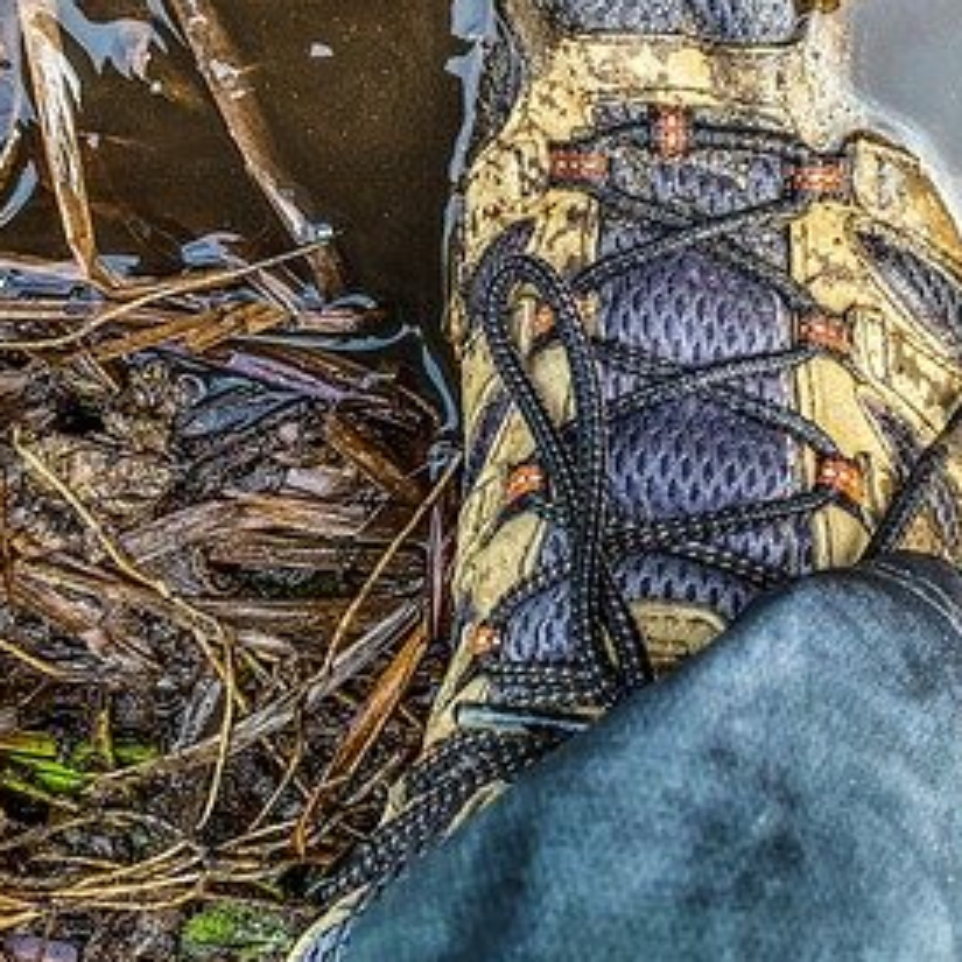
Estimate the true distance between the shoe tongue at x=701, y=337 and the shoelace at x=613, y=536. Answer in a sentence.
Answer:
The distance is about 5.2 centimetres.
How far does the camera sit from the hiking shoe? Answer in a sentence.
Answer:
The camera is 53.2 centimetres from the hiking shoe.
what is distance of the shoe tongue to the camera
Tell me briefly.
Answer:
53.4 centimetres from the camera.
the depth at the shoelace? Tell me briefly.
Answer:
Roughly 50.0 centimetres.
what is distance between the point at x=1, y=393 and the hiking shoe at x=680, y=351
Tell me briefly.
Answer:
15.0 centimetres
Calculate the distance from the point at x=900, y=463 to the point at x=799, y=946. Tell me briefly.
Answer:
Close to 15.8 centimetres.
